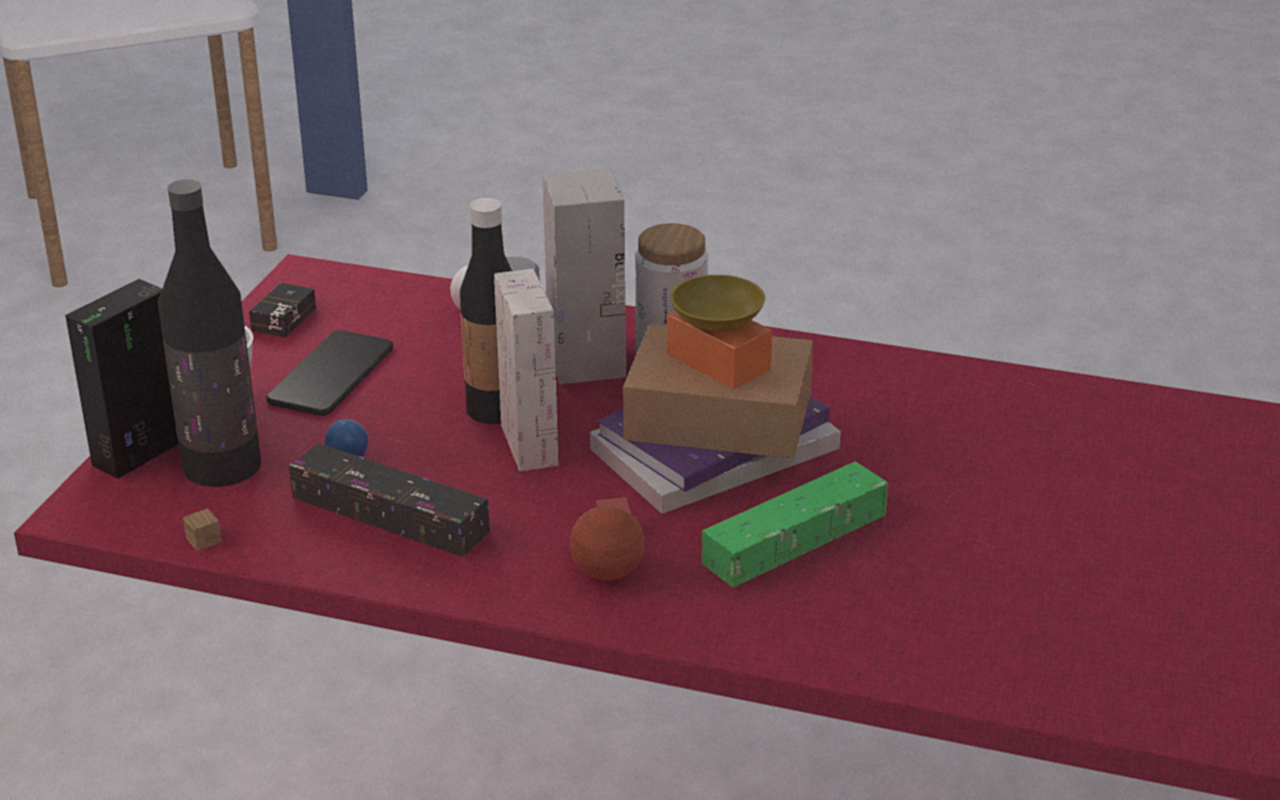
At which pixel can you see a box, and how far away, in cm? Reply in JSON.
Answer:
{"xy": [527, 369], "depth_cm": 191.1}

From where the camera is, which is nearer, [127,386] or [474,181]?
[127,386]

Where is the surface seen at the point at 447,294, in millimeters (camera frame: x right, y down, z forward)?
(-216, -118, 2271)

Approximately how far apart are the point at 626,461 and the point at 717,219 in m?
1.940

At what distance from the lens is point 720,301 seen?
1.948m

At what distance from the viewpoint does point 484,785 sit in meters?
2.522

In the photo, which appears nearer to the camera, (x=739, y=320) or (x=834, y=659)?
(x=834, y=659)

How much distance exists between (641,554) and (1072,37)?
10.225 ft

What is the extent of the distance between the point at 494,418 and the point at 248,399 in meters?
0.252

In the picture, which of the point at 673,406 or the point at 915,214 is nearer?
the point at 673,406

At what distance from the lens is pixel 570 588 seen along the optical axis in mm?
1810

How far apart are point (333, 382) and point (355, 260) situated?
1636 mm

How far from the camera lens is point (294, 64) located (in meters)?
3.795

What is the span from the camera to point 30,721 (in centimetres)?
262.8

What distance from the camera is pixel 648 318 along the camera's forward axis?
2.094m

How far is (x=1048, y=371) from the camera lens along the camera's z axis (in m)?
2.124

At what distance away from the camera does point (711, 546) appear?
5.959 feet

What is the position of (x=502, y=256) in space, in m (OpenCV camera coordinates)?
(-0.133, -0.139, 1.967)
